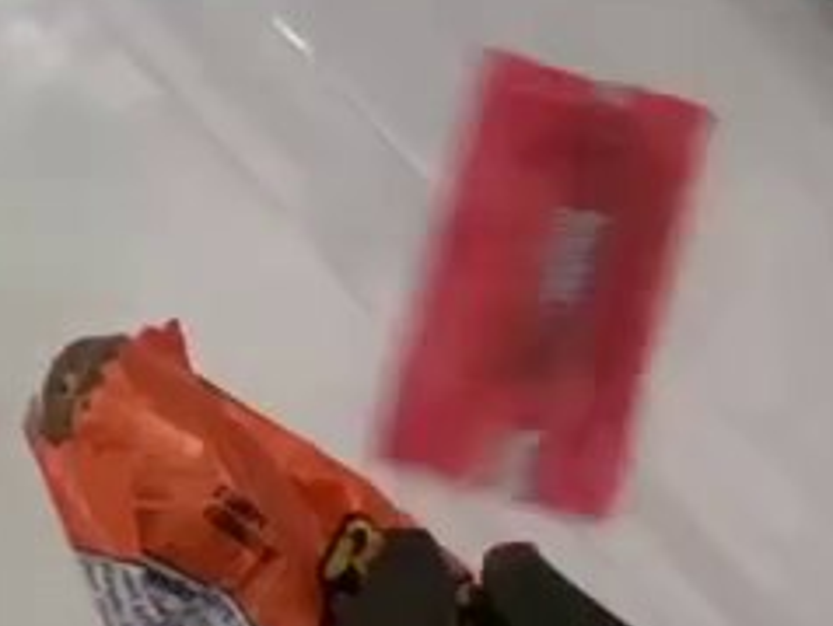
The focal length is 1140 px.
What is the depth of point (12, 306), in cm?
29.0
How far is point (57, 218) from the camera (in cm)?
29.3
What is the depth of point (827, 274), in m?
0.28
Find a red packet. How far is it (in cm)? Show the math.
Position in the image: (561, 229)
Opposite edges: (498, 480), (595, 83)
Span in the image = sqrt((595 - 498)**2 + (480 - 83)**2) = 409 px
Physical span ~ 10.6 cm
Depth = focal length * physical span / span in the image = 1140 * 10.6 / 409 = 29.5 cm
